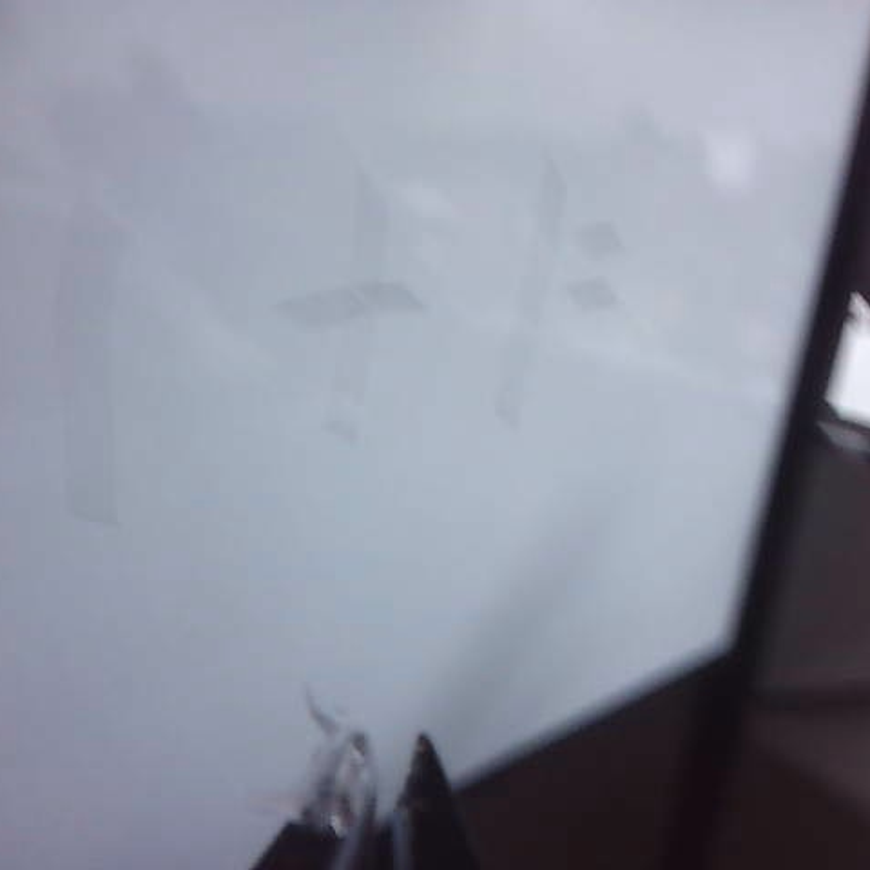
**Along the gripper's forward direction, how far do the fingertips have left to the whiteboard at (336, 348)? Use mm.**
~245 millimeters

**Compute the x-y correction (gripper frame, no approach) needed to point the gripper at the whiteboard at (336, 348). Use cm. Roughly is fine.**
5 centimeters left and 5 centimeters down

